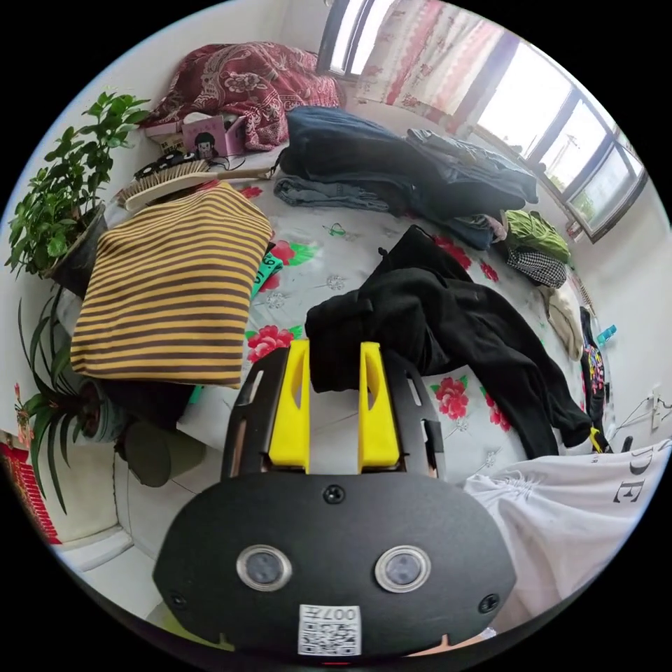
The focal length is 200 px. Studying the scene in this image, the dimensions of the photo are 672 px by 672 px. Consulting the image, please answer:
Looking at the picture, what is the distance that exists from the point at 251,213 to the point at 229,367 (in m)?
0.251

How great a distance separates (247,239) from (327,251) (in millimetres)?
191

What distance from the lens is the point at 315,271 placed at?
0.358 meters

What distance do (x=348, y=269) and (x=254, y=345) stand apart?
9.03 inches

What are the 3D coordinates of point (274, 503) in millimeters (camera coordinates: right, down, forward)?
(-18, 46, 42)

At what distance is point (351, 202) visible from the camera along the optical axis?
0.447 meters

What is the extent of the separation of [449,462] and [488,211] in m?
0.623

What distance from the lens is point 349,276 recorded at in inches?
14.56

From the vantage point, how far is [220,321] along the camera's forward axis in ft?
0.615

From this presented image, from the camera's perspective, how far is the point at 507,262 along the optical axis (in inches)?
20.56

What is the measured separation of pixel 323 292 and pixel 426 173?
0.414 meters

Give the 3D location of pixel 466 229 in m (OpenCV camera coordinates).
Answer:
(0.354, -0.309, 0.430)

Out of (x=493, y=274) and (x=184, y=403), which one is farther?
(x=493, y=274)

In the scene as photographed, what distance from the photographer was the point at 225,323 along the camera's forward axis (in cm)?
19.0

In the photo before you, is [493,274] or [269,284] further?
[493,274]

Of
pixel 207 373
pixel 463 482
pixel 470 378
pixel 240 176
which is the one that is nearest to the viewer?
pixel 207 373

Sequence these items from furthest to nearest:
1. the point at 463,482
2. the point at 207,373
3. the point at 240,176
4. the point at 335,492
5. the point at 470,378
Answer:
the point at 240,176, the point at 470,378, the point at 463,482, the point at 207,373, the point at 335,492

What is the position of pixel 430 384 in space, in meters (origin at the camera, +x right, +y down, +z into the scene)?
(0.159, 0.078, 0.318)

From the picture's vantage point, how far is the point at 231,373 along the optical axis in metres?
0.194

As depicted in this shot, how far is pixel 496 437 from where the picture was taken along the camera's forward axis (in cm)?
30.1

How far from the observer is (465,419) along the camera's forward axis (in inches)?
12.02

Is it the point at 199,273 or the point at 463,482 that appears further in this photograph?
the point at 463,482

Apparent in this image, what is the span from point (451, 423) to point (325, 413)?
22.6 centimetres
